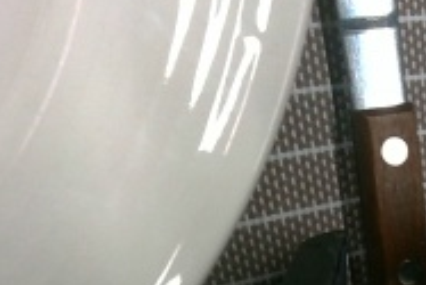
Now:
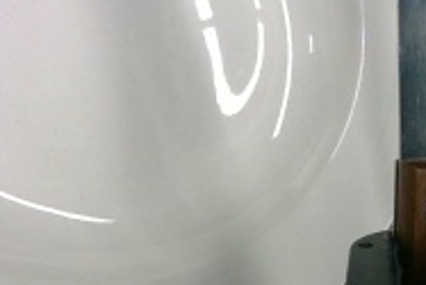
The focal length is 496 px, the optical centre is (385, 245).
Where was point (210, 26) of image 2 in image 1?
out of view
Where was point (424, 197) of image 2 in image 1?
moved
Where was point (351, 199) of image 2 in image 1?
out of view
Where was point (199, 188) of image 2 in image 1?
out of view
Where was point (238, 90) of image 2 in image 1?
out of view
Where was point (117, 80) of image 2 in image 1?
out of view
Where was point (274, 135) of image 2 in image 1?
out of view
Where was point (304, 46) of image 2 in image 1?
out of view
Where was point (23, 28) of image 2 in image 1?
out of view
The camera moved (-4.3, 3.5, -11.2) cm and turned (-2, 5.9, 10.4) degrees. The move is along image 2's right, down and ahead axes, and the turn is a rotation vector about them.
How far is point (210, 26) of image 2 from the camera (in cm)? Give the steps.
Match in image 1: out of view, so can't triangulate
Depth ≈ 15.9 cm
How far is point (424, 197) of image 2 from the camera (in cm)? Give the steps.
Match in image 1: it moved, so can't triangulate
Depth ≈ 8.9 cm
